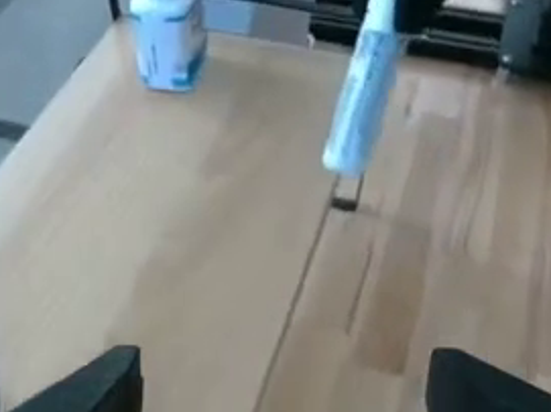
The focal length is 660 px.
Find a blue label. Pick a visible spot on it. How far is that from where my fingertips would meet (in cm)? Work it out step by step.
Where the fingertips would meet: pixel (299, 380), depth ≈ 11.0 cm
Blue label: pixel (167, 13), depth ≈ 39.0 cm
Ahead = object depth - fingertip depth = 39.0 - 11.0 = 28.0 cm
Right of the fingertips ≈ -5.2 cm
Down from the fingertips ≈ -16.9 cm
Straight-line distance = √(ahead² + right² + down²) = √(28.0² + (-5.2)² + (-16.9)²) = 33.1 cm
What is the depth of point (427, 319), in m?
0.495
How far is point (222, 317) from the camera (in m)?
0.324
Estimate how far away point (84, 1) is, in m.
2.326
